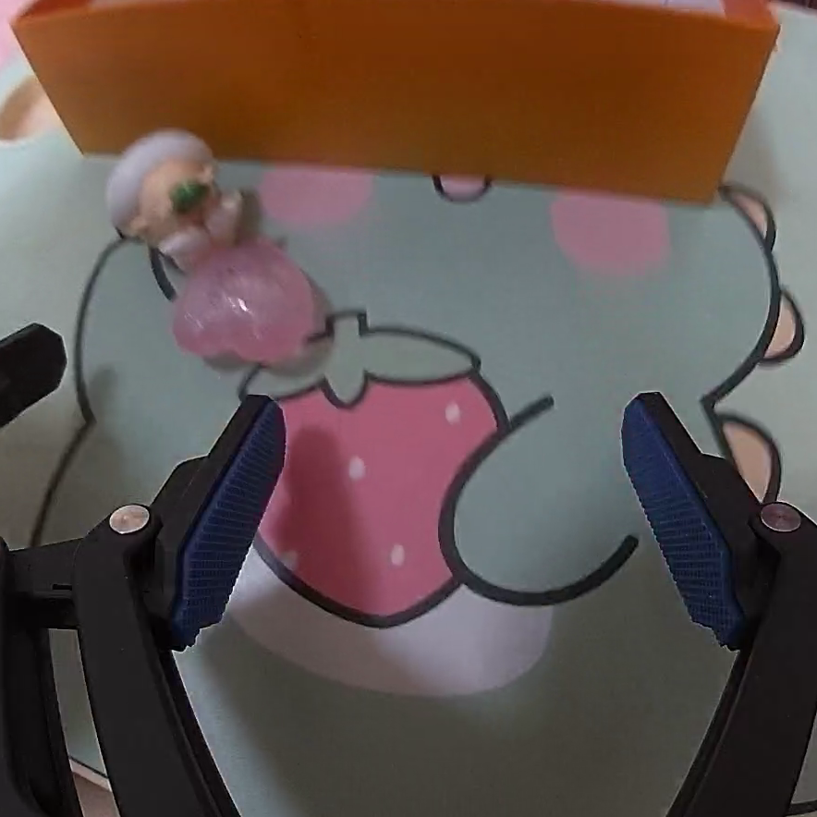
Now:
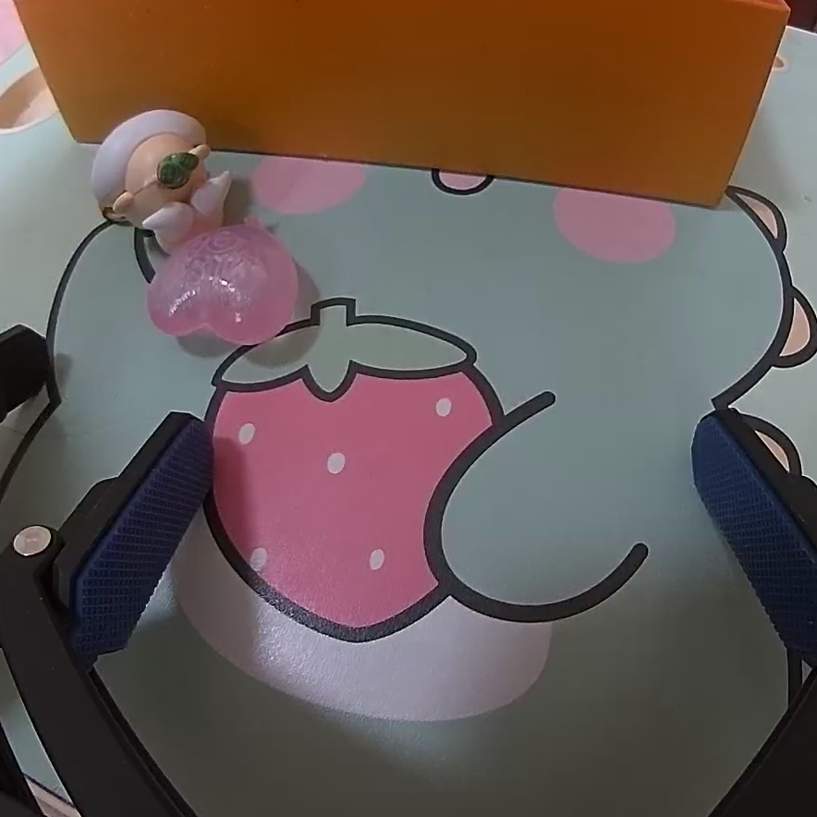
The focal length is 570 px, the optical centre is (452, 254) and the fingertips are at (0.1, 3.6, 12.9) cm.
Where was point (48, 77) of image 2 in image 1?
[51, 97]
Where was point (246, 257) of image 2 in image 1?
[262, 279]
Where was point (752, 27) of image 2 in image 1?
[742, 45]
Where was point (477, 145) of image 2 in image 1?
[476, 152]
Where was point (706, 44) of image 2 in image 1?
[697, 62]
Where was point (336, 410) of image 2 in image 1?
[354, 418]
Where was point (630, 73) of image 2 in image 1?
[622, 92]
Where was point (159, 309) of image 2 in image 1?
[183, 329]
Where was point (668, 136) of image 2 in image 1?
[660, 146]
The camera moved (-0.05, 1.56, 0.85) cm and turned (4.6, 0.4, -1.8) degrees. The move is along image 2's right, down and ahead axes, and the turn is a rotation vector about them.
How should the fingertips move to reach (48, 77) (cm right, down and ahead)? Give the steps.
Match in image 1: (51, 97)
Lens distortion: too large to triangulate
Depth: about 16.8 cm
Right of the camera: about -15.3 cm
Down from the camera: about -6.7 cm
From the fingertips = (right, down, depth) - fingertips = (-15.3, -6.7, 16.8) - (0.1, 3.6, 12.9) = (-15.4, -10.3, 3.9) cm
Between the fingers? no
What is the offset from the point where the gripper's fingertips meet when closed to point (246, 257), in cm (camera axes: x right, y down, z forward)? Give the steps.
Match in image 1: (262, 279)
Lens distortion: small
Without the rotation = (262, 279) rotated by (-4.6, -0.4, 1.8) degrees = (255, 319)
Disparity in y = 319 - 257 = 62 px
Pixels from centre = 319 - 254 = 65 px
Depth = (focal length * move down - pixels from centre * move ahead) / disparity = (570 * 1.56 - 65 * 0.85) / 62 = (889.2 - 55.25) / 62 = 833.95 / 62 = 13.5 cm
Right of the camera: about -5.1 cm
Down from the camera: about 0.1 cm
From the fingertips = (right, down, depth) - fingertips = (-5.1, 0.1, 13.5) - (0.1, 3.6, 12.9) = (-5.2, -3.5, 0.6) cm
Between the fingers? no
